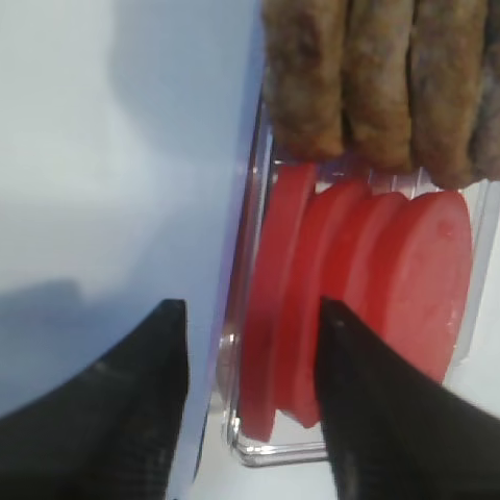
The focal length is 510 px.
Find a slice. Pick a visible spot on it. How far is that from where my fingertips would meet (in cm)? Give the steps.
Where the fingertips would meet: pixel (255, 374), depth ≈ 11.9 cm
Slice: pixel (296, 184), depth ≈ 13.5 cm
Ahead = object depth - fingertip depth = 13.5 - 11.9 = 1.6 cm
Right of the fingertips ≈ 1.1 cm
Down from the fingertips ≈ -4.6 cm
Distance = √(ahead² + right² + down²) = √(1.6² + 1.1² + (-4.6)²) = 5.0 cm
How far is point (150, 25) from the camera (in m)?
0.161
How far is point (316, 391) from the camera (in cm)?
12.1
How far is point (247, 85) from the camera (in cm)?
17.3
